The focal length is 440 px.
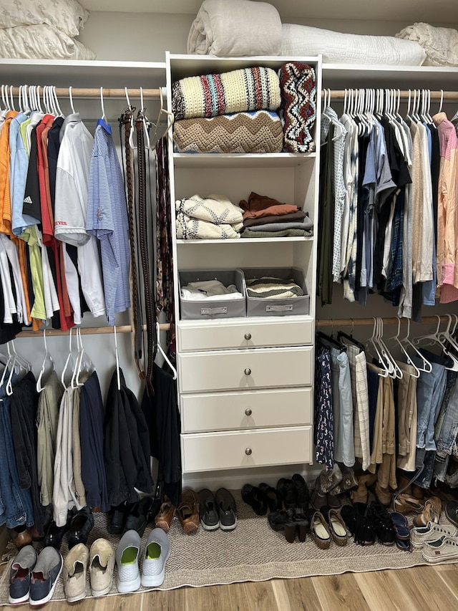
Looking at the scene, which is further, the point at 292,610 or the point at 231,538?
the point at 231,538

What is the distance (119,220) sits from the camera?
5.87 feet

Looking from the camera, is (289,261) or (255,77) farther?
(289,261)

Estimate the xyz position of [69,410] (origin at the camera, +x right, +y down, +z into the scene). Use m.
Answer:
(-0.71, 0.47, 1.98)

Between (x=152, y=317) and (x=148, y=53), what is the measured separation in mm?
1253

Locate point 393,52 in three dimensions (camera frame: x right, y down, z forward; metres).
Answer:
(0.72, -1.10, 1.94)

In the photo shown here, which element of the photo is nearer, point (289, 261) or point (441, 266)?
point (441, 266)

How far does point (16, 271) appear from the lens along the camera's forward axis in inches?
68.6

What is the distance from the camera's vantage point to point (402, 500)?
227 cm

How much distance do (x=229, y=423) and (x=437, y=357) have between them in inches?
42.6

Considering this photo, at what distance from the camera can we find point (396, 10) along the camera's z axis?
6.85 feet

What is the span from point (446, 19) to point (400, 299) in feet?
4.71

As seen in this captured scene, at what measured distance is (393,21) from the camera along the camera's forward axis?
2209 millimetres

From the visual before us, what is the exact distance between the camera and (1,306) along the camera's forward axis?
1.75 metres

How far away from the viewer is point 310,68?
1830 mm

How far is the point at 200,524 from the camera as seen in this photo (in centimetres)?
221

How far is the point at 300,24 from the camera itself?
84.5 inches

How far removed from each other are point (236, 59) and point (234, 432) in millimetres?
1601

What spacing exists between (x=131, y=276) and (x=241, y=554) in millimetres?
1340

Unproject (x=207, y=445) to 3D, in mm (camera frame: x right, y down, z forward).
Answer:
(-97, 641, 2043)

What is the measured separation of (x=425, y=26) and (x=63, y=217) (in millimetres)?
1783
